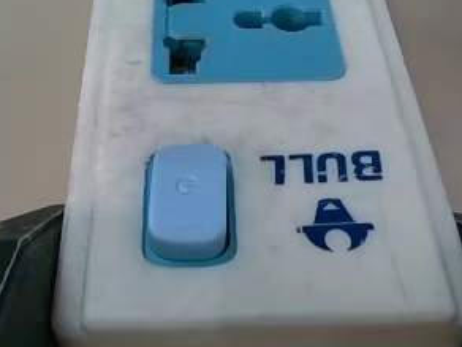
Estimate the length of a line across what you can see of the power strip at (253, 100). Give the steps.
True size ≈ 5.6 cm
Opposite edges: (72, 157), (400, 54)
Apparent size = sqrt((400 - 72)^2 + (157 - 54)^2) = 344 px
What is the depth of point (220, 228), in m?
0.08
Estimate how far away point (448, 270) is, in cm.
7.9
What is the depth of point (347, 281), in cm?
7.8
